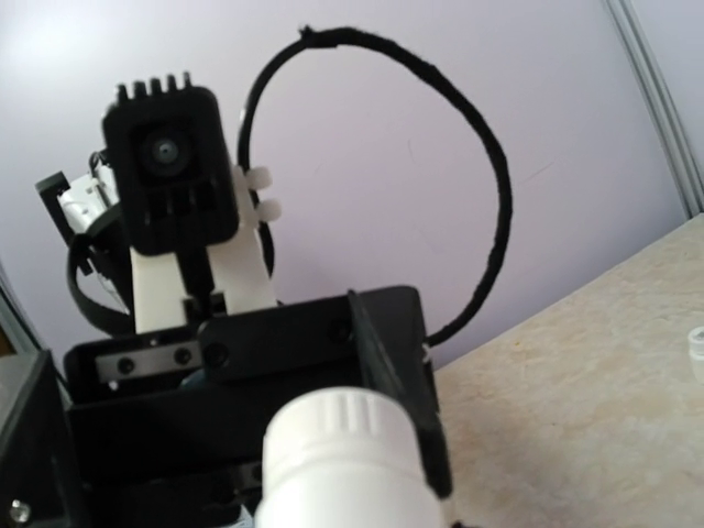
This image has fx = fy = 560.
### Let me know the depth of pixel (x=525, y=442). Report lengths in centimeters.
About 53.8cm

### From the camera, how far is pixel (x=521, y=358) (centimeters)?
About 70.2cm

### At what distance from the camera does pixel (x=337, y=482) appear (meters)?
About 0.084m

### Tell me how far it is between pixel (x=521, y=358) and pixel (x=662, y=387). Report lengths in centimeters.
About 21.8cm

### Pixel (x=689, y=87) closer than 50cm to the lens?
No

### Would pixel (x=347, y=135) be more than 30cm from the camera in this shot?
Yes

